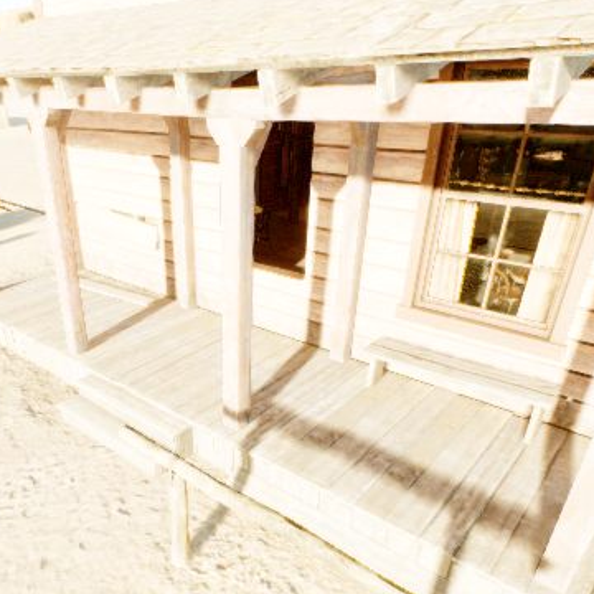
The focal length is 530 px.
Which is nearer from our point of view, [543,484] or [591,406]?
[543,484]

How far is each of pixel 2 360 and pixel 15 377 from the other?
1.86 feet

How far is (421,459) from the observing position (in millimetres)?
4471

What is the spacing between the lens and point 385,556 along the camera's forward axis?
382 cm

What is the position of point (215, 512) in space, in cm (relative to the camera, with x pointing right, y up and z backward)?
(-69, -184, -424)

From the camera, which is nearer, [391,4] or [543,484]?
[391,4]

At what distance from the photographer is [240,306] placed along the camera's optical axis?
421cm

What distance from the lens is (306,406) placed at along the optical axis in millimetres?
5117

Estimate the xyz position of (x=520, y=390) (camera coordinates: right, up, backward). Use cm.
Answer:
(185, -83, -477)

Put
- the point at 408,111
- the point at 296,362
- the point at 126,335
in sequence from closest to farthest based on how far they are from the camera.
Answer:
the point at 408,111
the point at 296,362
the point at 126,335

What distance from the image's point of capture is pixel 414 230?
5.34 m

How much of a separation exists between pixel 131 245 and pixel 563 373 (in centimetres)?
576

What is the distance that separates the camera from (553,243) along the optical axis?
4.97 m

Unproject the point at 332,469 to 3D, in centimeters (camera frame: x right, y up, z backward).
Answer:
(28, -142, -425)

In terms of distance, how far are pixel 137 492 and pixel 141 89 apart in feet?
10.8

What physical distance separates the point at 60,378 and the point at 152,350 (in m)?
1.29

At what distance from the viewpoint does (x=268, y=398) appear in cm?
522

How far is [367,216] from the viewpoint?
220 inches

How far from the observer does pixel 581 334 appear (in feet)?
15.7

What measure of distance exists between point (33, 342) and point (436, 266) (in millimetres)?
4686

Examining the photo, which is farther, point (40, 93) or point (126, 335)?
point (126, 335)

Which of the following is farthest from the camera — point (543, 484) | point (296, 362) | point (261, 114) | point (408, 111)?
point (296, 362)

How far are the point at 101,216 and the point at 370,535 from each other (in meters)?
6.26
